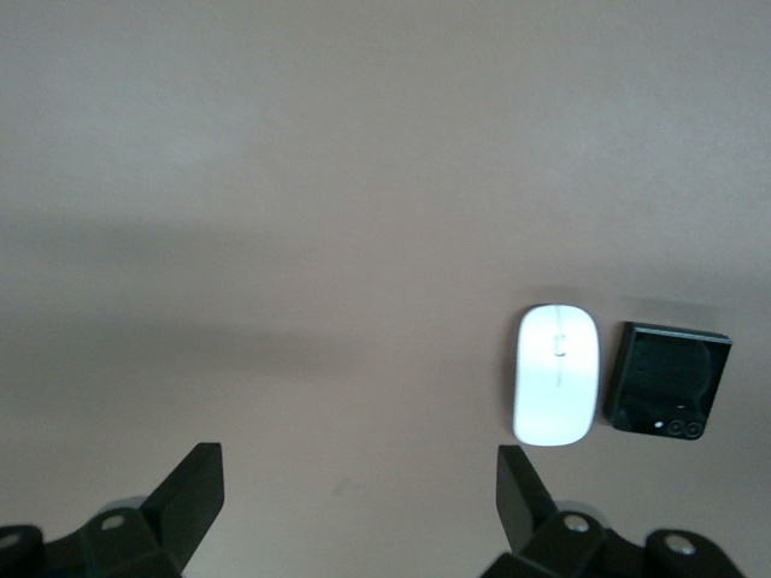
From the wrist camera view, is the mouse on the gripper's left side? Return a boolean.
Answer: False
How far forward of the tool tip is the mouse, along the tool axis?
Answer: Approx. 16.9 cm.
